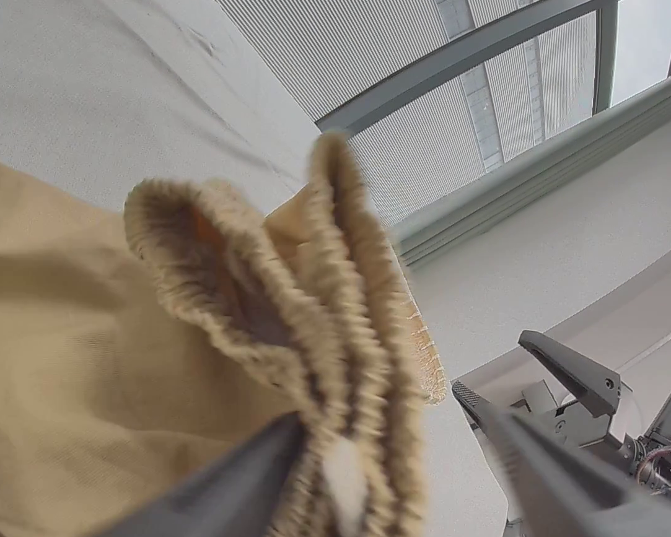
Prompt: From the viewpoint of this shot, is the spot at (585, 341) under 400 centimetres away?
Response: yes

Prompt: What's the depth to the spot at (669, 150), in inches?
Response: The estimated depth of the spot at (669, 150) from the camera is 52.9 inches.

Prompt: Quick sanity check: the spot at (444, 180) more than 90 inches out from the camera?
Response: no

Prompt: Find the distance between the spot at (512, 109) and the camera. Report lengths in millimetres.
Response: The camera is separated from the spot at (512, 109) by 1358 millimetres.

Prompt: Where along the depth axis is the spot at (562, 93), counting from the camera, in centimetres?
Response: From the lens, the spot at (562, 93) is about 131.3 centimetres away.

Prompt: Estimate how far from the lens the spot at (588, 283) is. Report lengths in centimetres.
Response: The range from the camera to the spot at (588, 283) is 152.2 centimetres.

